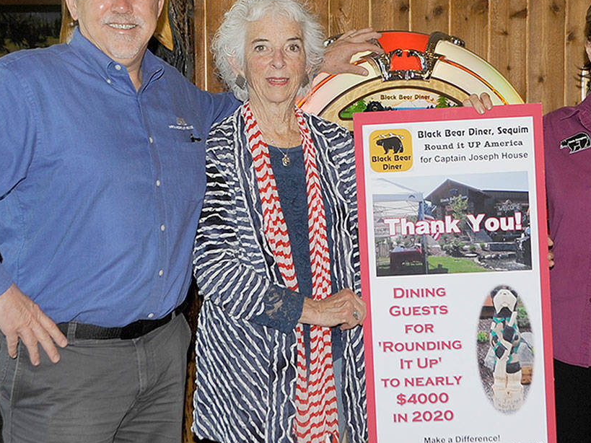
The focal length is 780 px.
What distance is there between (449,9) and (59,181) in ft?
5.23

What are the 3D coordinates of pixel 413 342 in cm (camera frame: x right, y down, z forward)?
(26, 27, 174)

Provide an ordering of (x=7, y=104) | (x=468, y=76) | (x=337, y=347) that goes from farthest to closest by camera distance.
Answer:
(x=468, y=76) → (x=337, y=347) → (x=7, y=104)

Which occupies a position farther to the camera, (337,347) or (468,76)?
(468,76)

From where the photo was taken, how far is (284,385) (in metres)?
1.66

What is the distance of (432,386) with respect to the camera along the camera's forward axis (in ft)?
5.70

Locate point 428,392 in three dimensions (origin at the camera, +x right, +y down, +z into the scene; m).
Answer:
(0.30, 0.38, 1.74)

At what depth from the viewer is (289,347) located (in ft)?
5.43

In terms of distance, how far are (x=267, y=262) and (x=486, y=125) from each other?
1.86 feet

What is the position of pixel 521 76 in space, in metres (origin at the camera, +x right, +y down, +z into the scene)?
(0.78, -0.50, 2.68)

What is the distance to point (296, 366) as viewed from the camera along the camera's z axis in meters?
1.66

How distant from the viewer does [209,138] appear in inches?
67.8

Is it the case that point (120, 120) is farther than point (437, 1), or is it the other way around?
point (437, 1)

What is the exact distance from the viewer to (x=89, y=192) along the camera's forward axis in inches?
60.3

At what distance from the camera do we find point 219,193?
1.65 metres

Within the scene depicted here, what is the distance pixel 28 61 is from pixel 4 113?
0.13 m

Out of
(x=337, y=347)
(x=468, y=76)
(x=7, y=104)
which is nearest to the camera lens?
(x=7, y=104)

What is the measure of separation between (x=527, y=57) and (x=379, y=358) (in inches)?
55.8

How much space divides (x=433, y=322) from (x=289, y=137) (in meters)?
0.52

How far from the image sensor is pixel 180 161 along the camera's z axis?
1.66 m

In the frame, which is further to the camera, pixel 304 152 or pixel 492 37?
pixel 492 37

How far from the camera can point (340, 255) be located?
5.67 ft

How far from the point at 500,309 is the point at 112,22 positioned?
102cm
